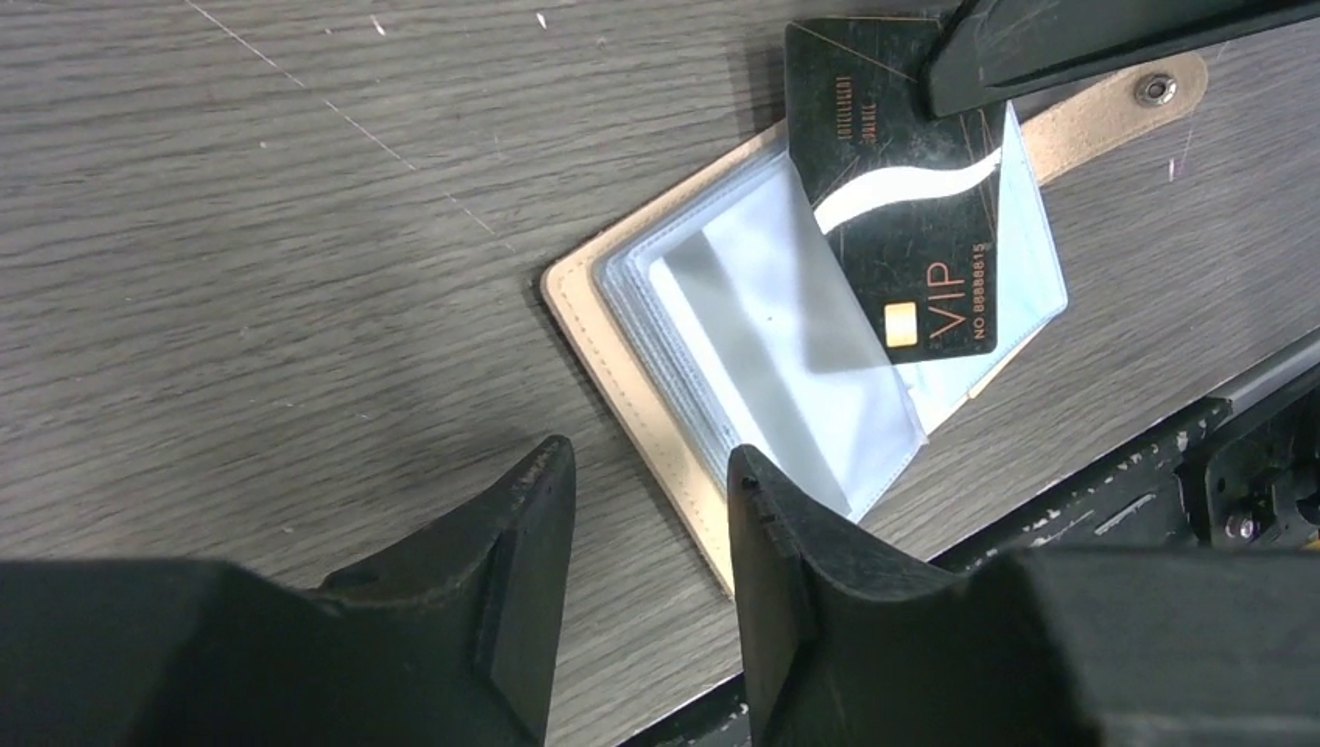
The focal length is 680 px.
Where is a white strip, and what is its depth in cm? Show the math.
Position in the image: (891, 185)
Edge pixels: (816, 212), (999, 156)
Size in pixels = sqrt((999 - 816)^2 + (212 - 156)^2) = 191 px
Real size ≈ 4.9 cm
Depth = focal length * real size / size in pixels = 680 * 4.9 / 191 = 17.4 cm
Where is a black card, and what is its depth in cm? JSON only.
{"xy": [914, 248], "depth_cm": 17.3}
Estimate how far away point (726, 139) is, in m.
0.171
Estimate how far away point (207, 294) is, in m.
0.125
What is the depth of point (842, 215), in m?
0.170
